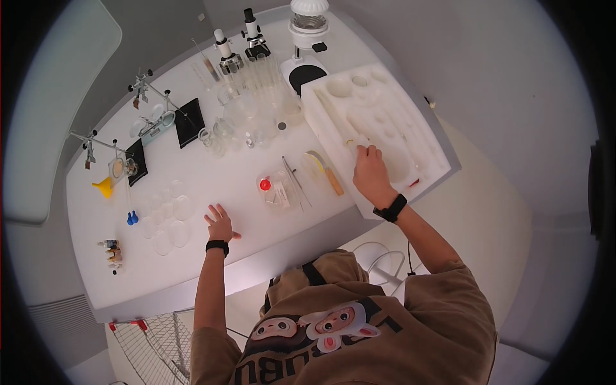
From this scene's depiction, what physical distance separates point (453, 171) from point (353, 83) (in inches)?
22.97

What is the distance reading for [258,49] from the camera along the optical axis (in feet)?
1.984

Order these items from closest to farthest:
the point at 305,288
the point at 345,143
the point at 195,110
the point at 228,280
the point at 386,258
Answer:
the point at 305,288 → the point at 345,143 → the point at 228,280 → the point at 195,110 → the point at 386,258

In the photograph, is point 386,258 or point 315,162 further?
point 386,258

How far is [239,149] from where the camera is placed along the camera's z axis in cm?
64.7

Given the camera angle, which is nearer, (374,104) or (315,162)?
(374,104)

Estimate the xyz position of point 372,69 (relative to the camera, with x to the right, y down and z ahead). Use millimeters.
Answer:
(238, -421, 553)

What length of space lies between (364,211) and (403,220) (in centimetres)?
27.7

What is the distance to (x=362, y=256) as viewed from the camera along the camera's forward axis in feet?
4.179

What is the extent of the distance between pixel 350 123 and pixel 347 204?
0.256 meters

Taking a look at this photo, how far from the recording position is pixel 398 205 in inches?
14.26

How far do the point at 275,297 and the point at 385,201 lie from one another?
39.3cm

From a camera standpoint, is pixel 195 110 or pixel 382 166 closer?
pixel 382 166

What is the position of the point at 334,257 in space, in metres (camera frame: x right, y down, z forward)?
(0.088, 0.188, 0.528)

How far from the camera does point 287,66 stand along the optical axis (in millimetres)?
664

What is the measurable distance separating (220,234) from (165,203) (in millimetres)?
323

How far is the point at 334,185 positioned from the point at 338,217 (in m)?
0.105

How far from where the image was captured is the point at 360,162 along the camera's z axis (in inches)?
16.18

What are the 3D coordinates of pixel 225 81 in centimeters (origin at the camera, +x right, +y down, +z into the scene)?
(-31.5, -44.2, 65.6)

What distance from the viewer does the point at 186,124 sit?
0.706 metres

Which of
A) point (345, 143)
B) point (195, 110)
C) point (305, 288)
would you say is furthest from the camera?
point (195, 110)

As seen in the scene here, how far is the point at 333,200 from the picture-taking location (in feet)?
2.061

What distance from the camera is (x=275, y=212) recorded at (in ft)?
2.020
